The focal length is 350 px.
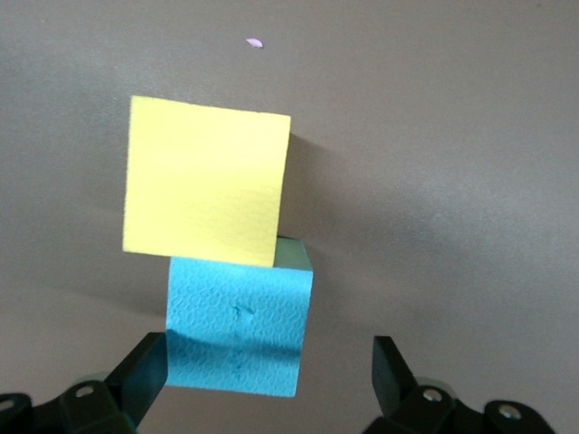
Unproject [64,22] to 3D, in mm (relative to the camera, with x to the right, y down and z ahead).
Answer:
(-118, -103, 180)

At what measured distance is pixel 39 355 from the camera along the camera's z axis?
0.209m

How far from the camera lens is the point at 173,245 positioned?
0.452 ft

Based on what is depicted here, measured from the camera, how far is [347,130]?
0.643 ft

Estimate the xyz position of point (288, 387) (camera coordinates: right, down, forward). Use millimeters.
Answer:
(-2, 73, 154)

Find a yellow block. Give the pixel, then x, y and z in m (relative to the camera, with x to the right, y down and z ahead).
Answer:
[204, 176], at (-0.033, -0.017, 0.133)

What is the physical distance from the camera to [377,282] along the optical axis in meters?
0.212

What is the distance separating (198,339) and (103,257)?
0.092 m

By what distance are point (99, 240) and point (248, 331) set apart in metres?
0.110

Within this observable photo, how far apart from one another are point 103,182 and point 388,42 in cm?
17.4

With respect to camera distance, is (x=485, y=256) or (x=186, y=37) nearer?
(x=186, y=37)

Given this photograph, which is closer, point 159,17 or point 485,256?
point 159,17

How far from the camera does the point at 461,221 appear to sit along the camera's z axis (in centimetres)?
20.8

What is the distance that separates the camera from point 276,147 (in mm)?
133

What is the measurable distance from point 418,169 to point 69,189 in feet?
0.648

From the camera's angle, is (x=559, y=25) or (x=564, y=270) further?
(x=564, y=270)

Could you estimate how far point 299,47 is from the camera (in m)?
0.187

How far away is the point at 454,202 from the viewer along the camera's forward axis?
0.206m
